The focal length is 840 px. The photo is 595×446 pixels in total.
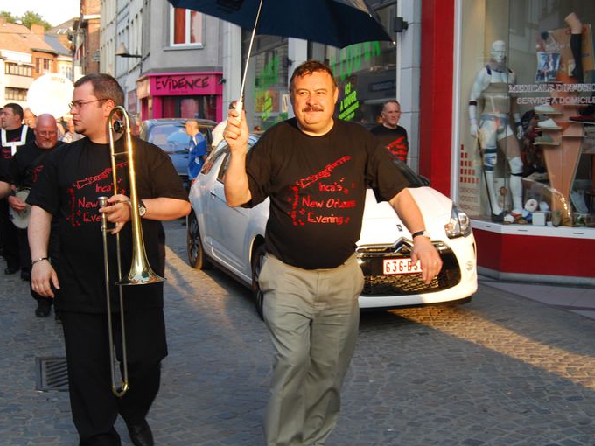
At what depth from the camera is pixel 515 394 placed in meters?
5.35

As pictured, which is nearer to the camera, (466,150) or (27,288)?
(27,288)

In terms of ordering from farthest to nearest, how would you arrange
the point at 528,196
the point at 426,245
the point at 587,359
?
the point at 528,196 → the point at 587,359 → the point at 426,245

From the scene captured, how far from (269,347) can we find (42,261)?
2859 mm

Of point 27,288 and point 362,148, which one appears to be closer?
point 362,148

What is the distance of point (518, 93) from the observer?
10.1 metres

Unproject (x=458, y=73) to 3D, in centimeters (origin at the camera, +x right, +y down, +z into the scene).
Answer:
(215, -200, 1124)

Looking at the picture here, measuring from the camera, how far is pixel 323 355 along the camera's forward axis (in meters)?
3.88

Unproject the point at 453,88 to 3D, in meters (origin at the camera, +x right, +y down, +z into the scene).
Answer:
(2.09, -1.80, 11.26)

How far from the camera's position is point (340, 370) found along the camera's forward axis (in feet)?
12.9

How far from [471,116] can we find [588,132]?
1629 millimetres

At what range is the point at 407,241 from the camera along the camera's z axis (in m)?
6.89

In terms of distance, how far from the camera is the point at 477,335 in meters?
6.86

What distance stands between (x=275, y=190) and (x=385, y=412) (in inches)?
72.1

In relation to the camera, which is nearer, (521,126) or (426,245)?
(426,245)

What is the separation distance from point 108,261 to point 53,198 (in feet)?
1.38

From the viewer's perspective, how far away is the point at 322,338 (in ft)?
12.7

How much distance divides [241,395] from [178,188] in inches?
68.1

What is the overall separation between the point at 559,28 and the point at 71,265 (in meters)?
7.81

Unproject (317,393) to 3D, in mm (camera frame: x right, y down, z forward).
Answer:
(90, 793, 3902)

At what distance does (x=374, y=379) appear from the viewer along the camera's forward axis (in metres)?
5.62

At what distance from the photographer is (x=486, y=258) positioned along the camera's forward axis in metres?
9.71

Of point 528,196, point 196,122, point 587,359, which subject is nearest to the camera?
point 587,359
